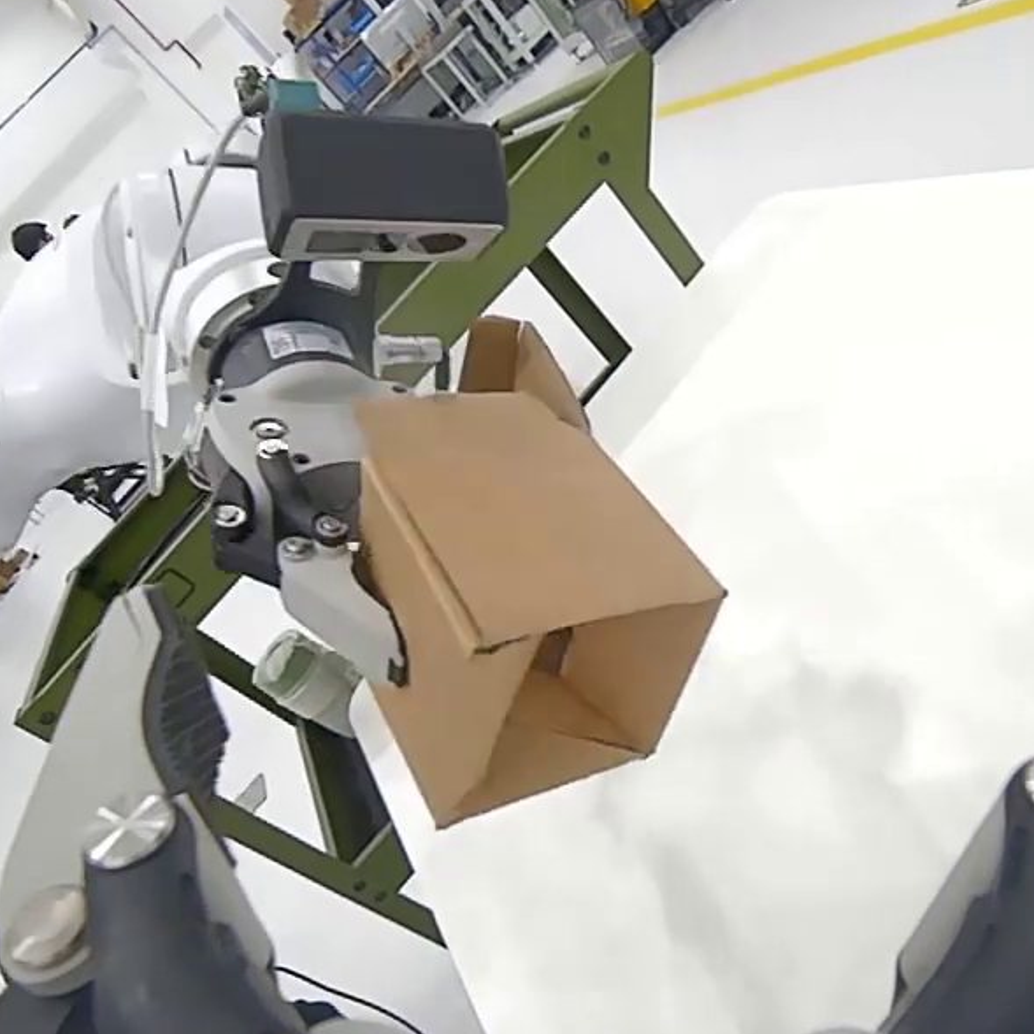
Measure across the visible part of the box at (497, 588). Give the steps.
Physical span ≈ 14.3 cm
Edge pixels: (368, 400), (619, 764)
Span in pixels = √((619 − 368)² + (764 − 400)²) = 442 px
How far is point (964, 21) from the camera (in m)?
2.432
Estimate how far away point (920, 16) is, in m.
2.645
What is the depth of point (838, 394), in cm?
52.7
